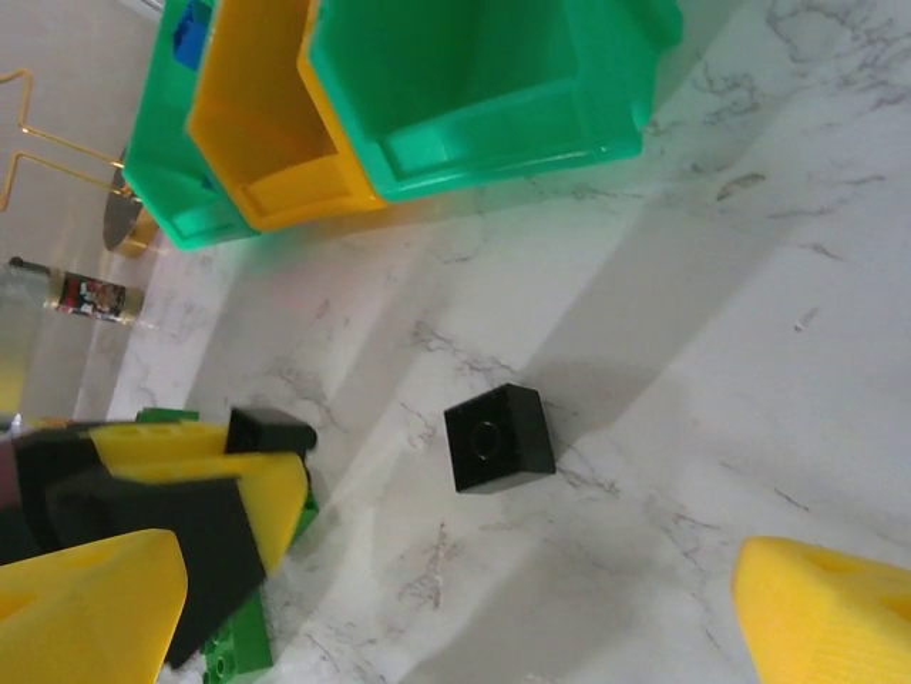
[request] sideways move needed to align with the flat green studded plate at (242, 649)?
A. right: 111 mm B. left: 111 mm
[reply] B.
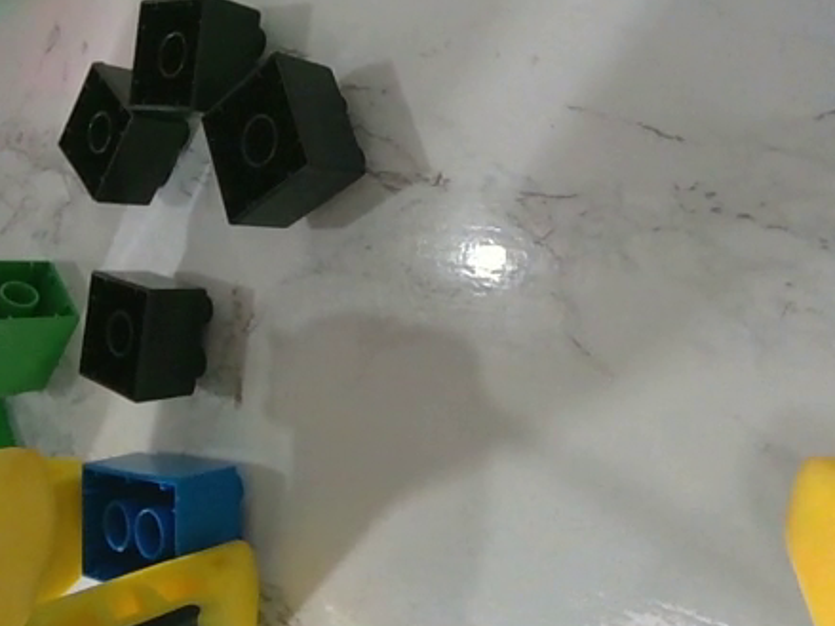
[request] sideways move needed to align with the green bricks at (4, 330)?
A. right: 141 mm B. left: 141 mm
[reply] B.
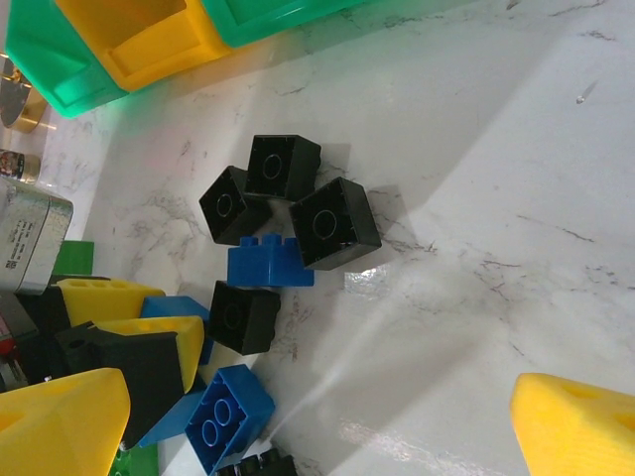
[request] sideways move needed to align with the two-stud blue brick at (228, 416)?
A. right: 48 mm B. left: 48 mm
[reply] B.
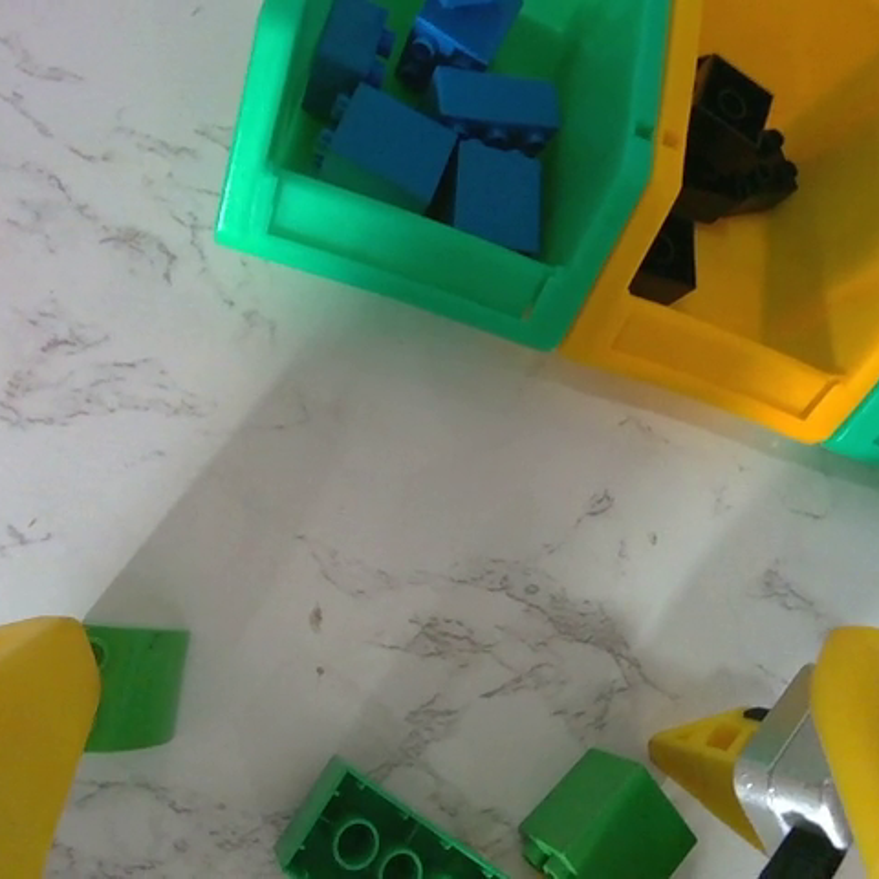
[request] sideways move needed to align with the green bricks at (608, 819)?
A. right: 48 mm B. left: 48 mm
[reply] A.
